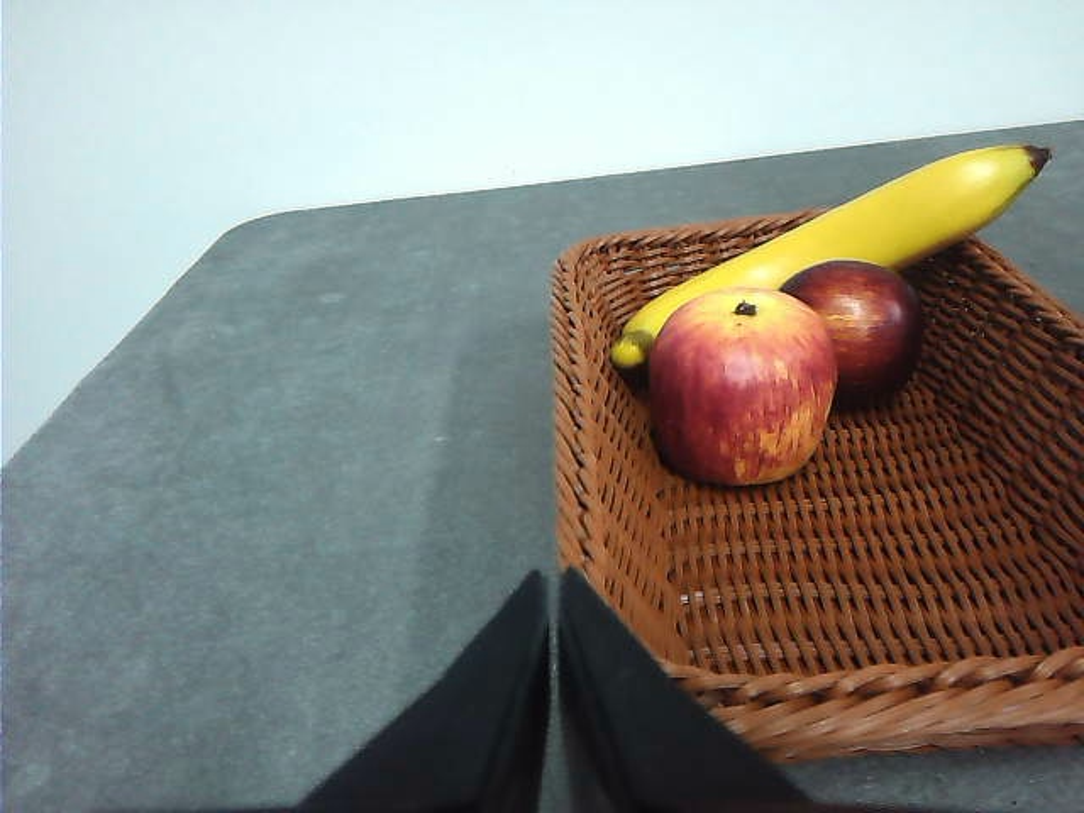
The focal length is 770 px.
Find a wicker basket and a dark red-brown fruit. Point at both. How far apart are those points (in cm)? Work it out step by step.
Wicker basket: pixel (815, 696), depth ≈ 17.0 cm
Dark red-brown fruit: pixel (859, 320), depth ≈ 30.7 cm
Offset across the image ≈ 11.7 cm
Depth offset = 30.7 - 17.0 = 13.7 cm
Distance = √(offset across the image² + depth offset²) = √(11.7² + 13.7²) = 18.0 cm
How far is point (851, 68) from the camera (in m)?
0.658
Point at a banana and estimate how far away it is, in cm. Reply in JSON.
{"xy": [846, 231], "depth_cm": 35.0}
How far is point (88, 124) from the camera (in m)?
0.652
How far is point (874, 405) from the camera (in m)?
0.344
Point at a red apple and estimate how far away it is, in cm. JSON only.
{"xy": [741, 383], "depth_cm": 26.7}
